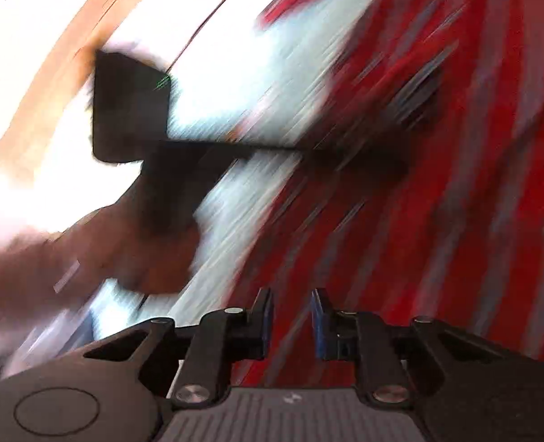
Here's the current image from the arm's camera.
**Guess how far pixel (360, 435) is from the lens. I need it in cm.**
5.0

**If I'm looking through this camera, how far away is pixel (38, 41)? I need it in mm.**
1066

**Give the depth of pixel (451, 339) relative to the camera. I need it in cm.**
7.3

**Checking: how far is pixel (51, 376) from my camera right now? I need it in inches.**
2.3

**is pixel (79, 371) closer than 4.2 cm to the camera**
No.

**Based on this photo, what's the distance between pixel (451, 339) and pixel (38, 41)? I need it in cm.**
170.8

